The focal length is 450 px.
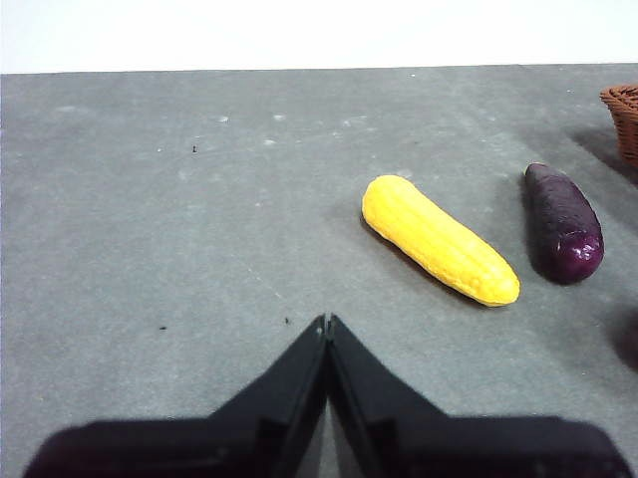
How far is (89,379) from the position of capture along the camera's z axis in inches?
9.32

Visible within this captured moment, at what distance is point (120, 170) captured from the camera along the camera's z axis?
0.42 meters

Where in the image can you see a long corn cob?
(439, 239)

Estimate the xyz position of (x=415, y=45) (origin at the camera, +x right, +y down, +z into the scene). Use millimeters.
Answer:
(140, -307, 716)

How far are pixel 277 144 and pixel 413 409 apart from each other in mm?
423

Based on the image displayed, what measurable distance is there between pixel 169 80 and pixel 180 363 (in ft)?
1.67

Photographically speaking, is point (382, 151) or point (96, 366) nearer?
point (96, 366)

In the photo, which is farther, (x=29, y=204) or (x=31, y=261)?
(x=29, y=204)

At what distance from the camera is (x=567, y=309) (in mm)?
293

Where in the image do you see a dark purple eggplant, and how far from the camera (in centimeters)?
(564, 221), 31.3 centimeters

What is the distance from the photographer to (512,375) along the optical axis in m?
0.25

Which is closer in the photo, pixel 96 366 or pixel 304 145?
pixel 96 366

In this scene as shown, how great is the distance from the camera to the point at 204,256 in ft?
1.06

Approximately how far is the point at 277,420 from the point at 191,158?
1.328 ft

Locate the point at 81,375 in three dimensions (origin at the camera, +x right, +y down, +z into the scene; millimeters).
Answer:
(-128, 72, 238)

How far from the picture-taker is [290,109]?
0.56m

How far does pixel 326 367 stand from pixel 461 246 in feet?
0.63

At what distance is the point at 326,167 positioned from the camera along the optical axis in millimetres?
441

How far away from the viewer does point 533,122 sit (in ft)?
1.82
